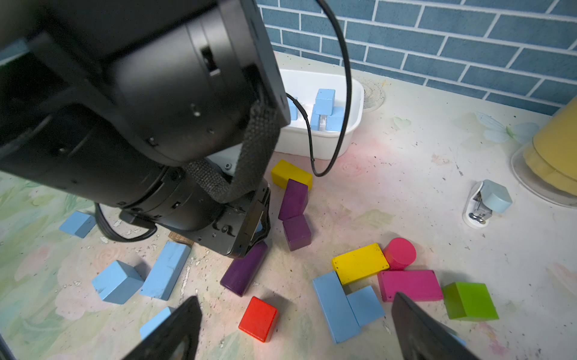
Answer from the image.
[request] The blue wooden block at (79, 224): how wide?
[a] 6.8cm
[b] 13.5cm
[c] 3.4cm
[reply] c
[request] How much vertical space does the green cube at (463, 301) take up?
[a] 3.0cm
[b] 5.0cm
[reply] a
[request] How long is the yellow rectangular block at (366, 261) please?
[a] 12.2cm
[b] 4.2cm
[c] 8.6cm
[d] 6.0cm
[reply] d
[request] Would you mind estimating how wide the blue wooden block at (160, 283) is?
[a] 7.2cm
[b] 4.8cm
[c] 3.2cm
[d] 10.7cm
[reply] c
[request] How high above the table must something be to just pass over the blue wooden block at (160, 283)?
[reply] 1.5cm
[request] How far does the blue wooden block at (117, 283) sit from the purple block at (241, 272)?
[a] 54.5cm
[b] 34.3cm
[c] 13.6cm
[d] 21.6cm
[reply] c
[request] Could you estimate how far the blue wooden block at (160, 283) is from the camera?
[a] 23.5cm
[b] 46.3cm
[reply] a
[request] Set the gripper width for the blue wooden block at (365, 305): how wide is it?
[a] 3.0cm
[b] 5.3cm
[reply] a
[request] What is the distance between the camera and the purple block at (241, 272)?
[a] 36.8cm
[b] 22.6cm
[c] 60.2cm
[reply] b
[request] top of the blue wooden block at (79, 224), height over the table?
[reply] 1.5cm
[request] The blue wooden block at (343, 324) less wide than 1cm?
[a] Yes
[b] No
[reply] b
